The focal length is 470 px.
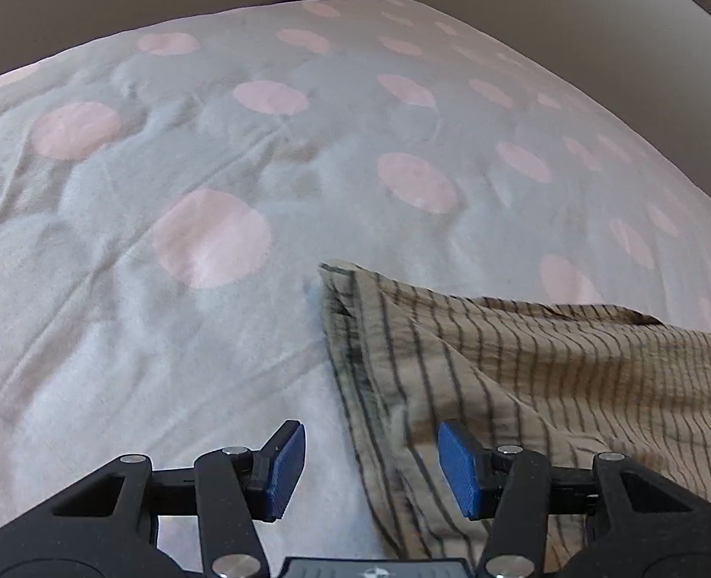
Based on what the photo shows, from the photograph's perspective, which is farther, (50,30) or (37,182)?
(50,30)

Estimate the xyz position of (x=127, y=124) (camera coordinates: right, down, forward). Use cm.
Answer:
(-15.9, -11.5, 28.1)

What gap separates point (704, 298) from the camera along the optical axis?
17.74 inches

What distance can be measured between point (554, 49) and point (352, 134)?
4.985ft

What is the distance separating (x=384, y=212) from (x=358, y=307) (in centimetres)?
12.1

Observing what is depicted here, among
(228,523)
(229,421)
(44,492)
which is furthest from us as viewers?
(229,421)

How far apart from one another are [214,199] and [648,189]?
2.101 feet

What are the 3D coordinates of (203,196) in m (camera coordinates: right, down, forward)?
(-0.089, -0.055, 0.259)

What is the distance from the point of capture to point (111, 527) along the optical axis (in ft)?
0.208

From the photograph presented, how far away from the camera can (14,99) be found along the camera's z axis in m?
0.265

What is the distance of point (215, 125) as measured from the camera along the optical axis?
0.311 metres

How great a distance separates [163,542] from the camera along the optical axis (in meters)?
0.135

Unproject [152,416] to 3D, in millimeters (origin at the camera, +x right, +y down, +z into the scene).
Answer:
(-82, 49, 168)

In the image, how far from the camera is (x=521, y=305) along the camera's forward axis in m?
0.288

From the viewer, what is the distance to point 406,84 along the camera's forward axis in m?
0.476

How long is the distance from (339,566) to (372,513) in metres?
0.125

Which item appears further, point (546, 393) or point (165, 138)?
point (165, 138)

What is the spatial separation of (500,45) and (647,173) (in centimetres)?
43.7

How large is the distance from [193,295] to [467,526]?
15.7 cm

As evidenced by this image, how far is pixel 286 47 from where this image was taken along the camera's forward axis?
0.450 m

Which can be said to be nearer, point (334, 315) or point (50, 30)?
point (334, 315)

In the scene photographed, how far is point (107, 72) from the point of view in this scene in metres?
0.320

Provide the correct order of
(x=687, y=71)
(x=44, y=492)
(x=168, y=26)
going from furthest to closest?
(x=687, y=71)
(x=168, y=26)
(x=44, y=492)
